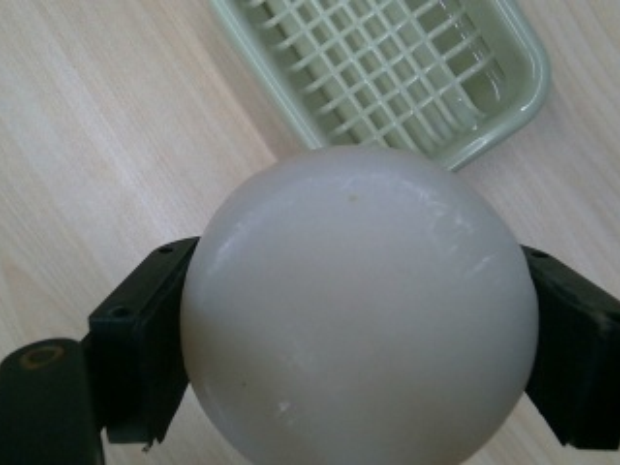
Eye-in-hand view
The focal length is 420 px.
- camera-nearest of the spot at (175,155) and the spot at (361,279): The spot at (361,279).
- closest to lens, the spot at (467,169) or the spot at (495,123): The spot at (495,123).
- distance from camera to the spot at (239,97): 17.8 cm.
